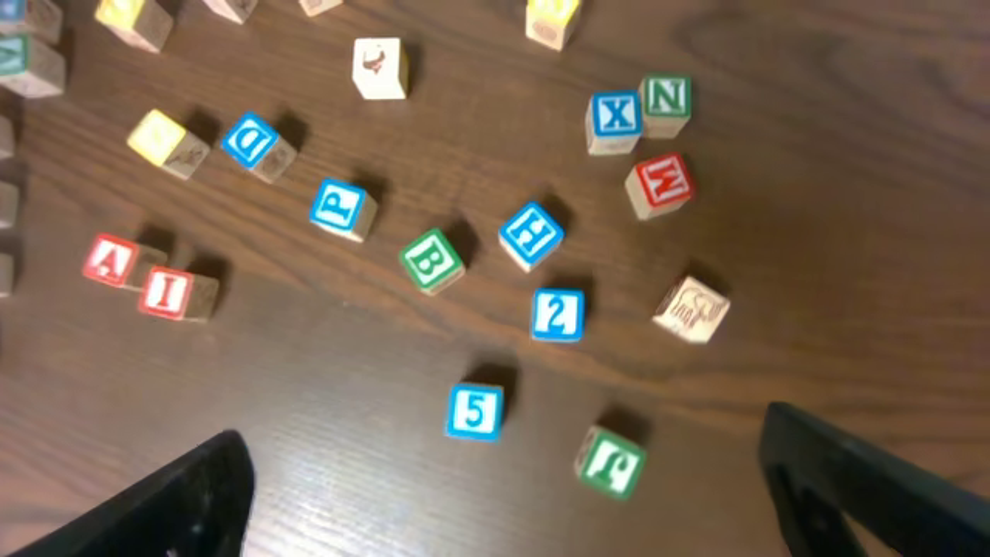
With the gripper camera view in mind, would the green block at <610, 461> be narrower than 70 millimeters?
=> yes
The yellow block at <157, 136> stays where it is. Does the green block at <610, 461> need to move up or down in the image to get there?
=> up
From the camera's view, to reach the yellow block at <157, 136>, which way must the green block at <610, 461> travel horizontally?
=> left
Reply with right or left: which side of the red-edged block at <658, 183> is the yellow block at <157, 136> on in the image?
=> left
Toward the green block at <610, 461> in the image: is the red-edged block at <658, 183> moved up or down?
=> down
